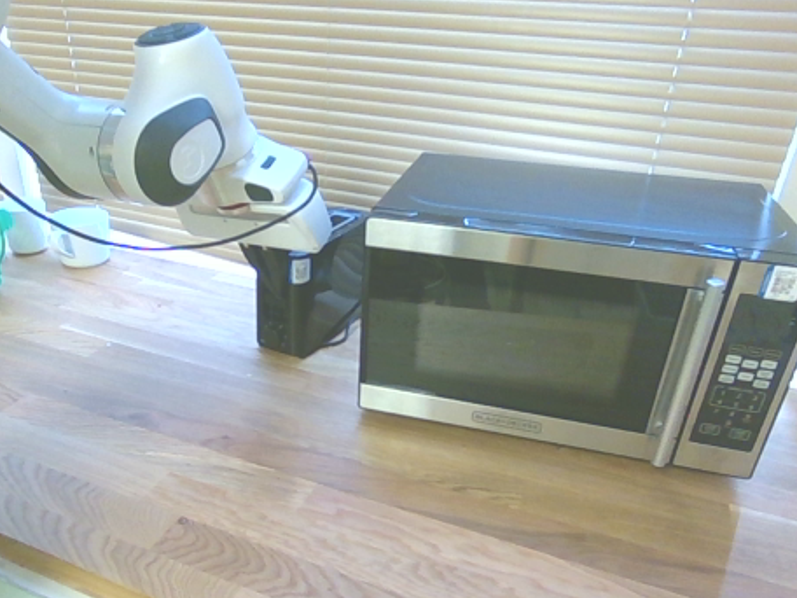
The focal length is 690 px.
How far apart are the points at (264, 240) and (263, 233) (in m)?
0.011
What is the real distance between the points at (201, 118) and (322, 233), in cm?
18.5
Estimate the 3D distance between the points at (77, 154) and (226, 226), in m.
0.207
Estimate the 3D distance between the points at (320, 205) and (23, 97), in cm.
30.0
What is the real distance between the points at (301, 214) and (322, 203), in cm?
3.4
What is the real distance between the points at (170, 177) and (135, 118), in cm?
5.8
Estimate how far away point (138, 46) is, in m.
0.628
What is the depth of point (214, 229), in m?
0.828
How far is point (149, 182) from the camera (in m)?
0.614
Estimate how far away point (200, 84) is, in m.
0.637
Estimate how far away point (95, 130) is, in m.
0.627
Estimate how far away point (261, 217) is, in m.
0.773
